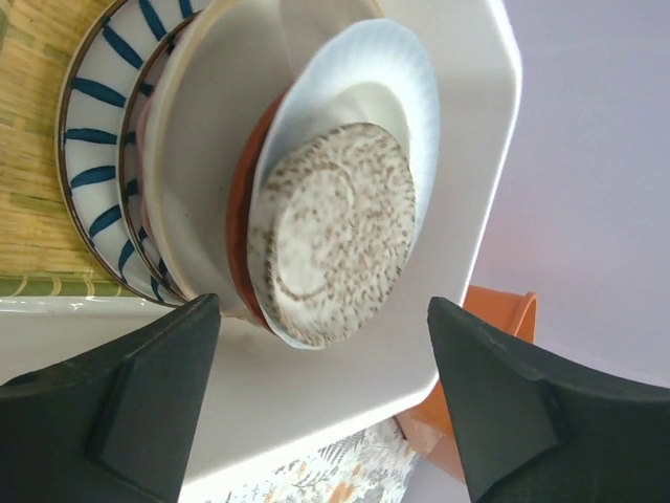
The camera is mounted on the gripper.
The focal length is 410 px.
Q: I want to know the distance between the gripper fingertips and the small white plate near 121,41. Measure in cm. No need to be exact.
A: 16 centimetres
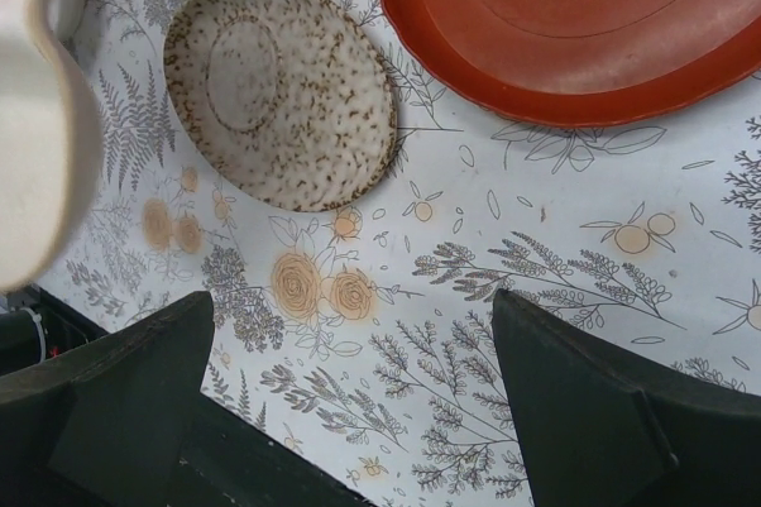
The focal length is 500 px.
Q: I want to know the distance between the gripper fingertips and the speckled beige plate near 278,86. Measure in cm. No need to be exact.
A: 17 centimetres
